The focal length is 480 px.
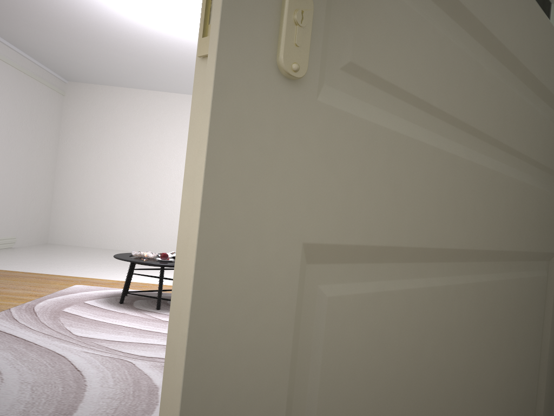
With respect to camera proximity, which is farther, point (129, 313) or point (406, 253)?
point (129, 313)

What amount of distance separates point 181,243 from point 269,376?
0.13 meters

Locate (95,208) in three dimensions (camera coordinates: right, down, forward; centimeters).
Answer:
(-396, -1, 946)

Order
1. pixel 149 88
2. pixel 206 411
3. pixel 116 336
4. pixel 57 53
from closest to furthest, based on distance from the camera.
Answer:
pixel 206 411 < pixel 116 336 < pixel 57 53 < pixel 149 88

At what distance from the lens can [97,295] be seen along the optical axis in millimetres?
4788

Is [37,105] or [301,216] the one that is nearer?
[301,216]

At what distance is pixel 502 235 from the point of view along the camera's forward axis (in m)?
0.79

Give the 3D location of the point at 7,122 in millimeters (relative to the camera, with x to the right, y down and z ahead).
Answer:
(-4582, -1371, 7615)

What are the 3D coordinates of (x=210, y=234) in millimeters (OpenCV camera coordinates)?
(-60, 18, 337)

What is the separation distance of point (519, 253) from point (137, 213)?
368 inches

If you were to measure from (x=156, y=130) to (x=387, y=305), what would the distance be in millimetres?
9597

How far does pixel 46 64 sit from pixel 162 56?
261cm

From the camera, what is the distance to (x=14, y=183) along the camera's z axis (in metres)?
8.00

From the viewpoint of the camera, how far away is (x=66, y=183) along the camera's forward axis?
9442 millimetres

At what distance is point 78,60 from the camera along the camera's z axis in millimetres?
7928

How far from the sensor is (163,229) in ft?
31.2

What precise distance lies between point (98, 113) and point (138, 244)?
2699 millimetres

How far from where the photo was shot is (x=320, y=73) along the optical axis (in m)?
0.42

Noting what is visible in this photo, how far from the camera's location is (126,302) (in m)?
4.59

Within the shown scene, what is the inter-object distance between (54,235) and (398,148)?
10155 millimetres

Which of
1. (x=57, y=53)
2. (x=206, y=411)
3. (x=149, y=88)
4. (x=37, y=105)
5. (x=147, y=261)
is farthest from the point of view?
(x=149, y=88)

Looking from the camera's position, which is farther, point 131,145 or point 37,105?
point 131,145

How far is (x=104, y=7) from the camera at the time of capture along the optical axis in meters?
5.62
